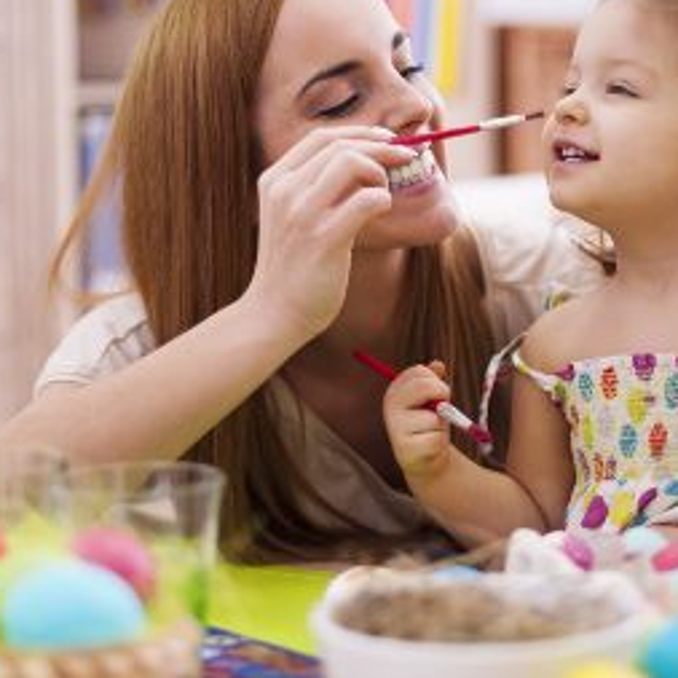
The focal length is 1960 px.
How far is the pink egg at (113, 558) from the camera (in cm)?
93.7
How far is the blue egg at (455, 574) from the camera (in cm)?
101.1
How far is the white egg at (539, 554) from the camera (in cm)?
106.6
